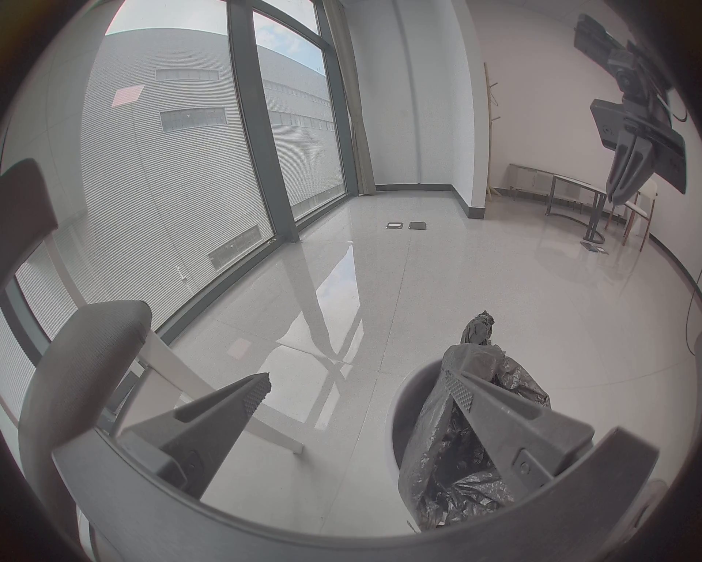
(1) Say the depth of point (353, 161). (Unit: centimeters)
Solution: approximately 215.7cm
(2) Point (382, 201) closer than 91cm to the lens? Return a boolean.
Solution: false
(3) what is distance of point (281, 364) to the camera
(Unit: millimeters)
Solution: approximately 542mm
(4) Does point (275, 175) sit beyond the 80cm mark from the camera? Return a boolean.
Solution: true
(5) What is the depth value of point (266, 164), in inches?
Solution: approximately 40.7in
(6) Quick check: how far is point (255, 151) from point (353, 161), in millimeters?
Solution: approximately 1496mm
